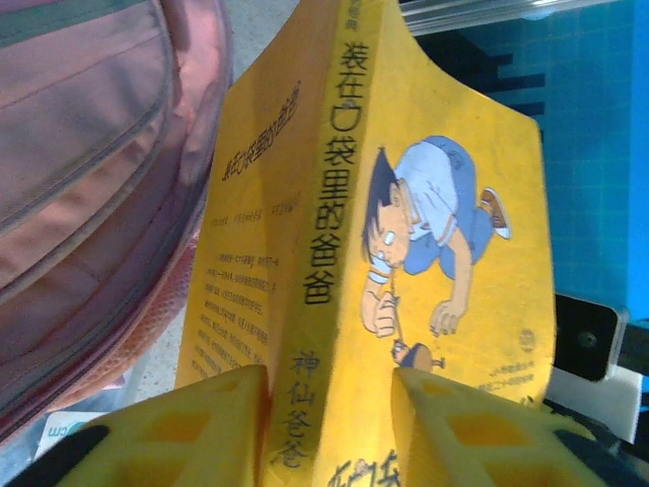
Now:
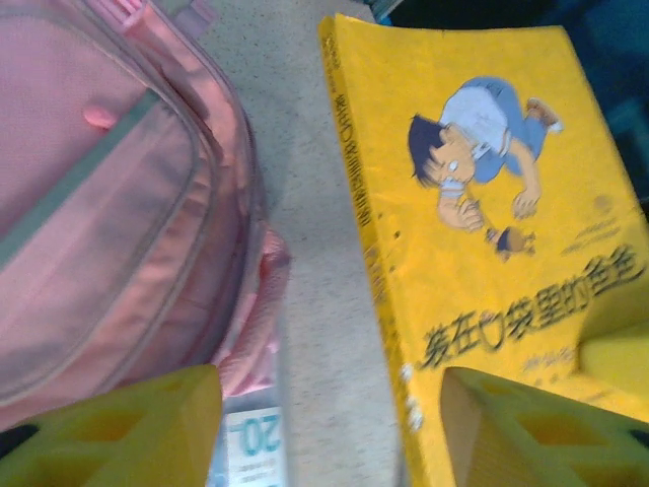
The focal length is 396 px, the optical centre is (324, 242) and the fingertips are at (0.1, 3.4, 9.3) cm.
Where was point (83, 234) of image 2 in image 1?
out of view
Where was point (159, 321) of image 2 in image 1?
[34, 276]
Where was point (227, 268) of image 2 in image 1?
[140, 235]
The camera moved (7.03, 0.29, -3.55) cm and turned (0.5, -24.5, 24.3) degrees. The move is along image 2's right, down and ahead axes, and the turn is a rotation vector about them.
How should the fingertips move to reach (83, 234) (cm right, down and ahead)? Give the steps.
In image 1: out of view, so can't triangulate
Depth ≈ 21.3 cm
Right of the camera ≈ -13.1 cm
Down from the camera ≈ -0.5 cm
From the fingertips = (right, down, depth) − fingertips = (-13.1, -0.5, 21.3) − (0.1, 3.4, 9.3) = (-13.2, -3.9, 12.0) cm
Would the fingertips close on that exact spot? no
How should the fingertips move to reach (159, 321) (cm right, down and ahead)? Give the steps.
In image 1: (34, 276)
Lens distortion: small
Corrected for the turn = (34, 276) rotated by (-0.5, 24.5, -24.3) degrees = (269, 339)
Parallax in x = 269 − 159 = 110 px
Pixels from centre = 269 − 324 = -55 px
Depth = (focal length × move right − pixels from centre × move ahead) / parallax = (396 × 7.03 − (-55) × (-3.55)) / 110 = (2783.88 − 195.25) / 110 = 2588.63 / 110 = 23.5 cm
Right of the camera = (x − centre x) × depth / focal length = (159 − 324) × 23.5 / 396 = -9.8 cm
Down from the camera = (y − centre y) × depth / focal length = (321 − 242) × 23.5 / 396 = 4.7 cm
From the fingertips = (right, down, depth) − fingertips = (-9.8, 4.7, 23.5) − (0.1, 3.4, 9.3) = (-9.9, 1.3, 14.2) cm
Would the fingertips close on that exact spot? no
